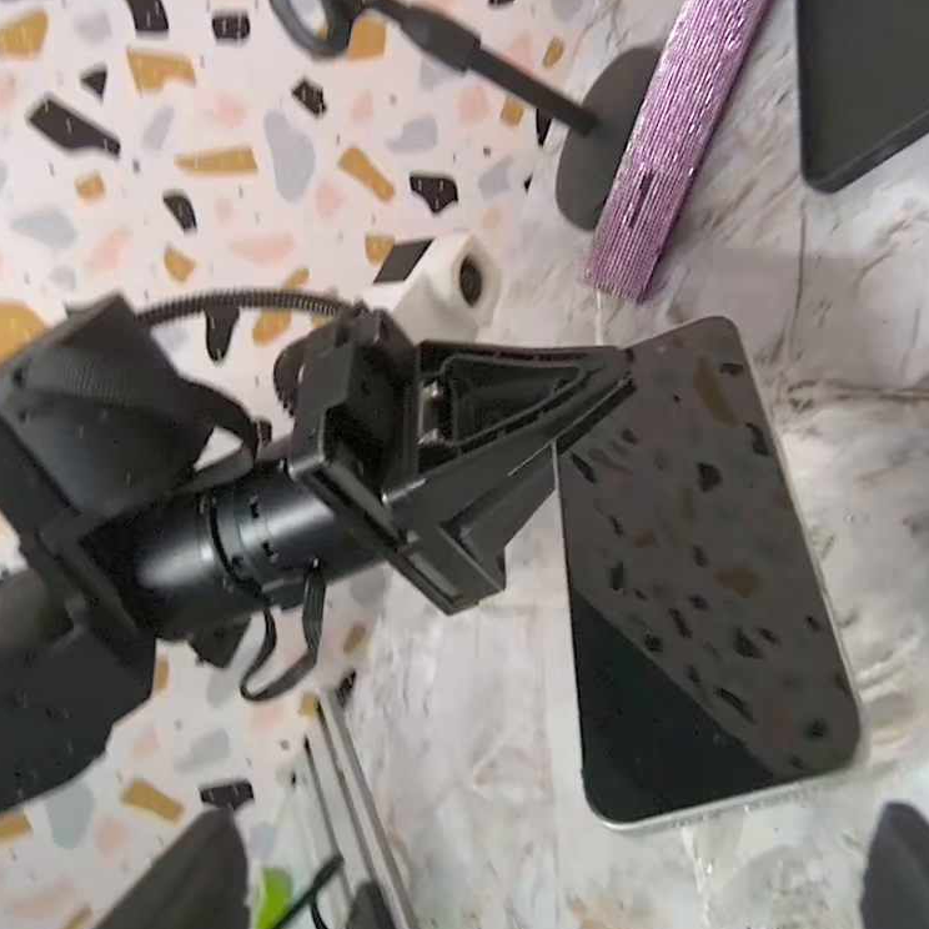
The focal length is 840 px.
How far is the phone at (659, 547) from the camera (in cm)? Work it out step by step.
True size ≈ 11.5 cm
Edge pixels: (617, 410), (737, 800)
Apparent size = √((737 − 617)² + (800 − 410)²) = 408 px
Depth = focal length × true size ÷ apparent size = 840 × 11.5 ÷ 408 = 23.7 cm
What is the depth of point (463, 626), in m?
0.53
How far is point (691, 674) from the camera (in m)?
0.21
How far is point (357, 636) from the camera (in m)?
0.71
